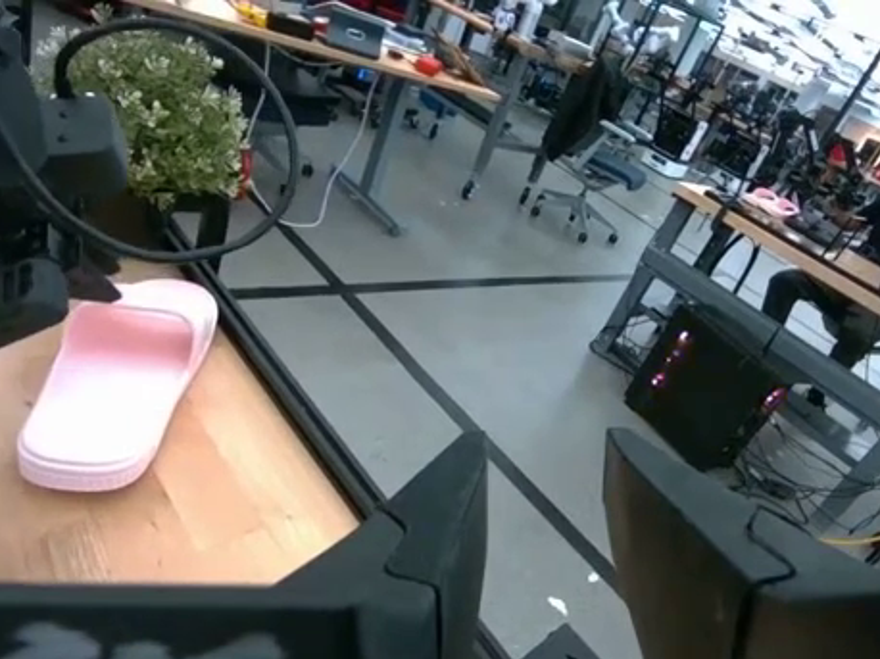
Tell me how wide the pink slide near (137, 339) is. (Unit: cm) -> Roughly 8.9 centimetres.
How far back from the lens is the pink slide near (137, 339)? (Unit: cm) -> Looks like 47.7 centimetres.
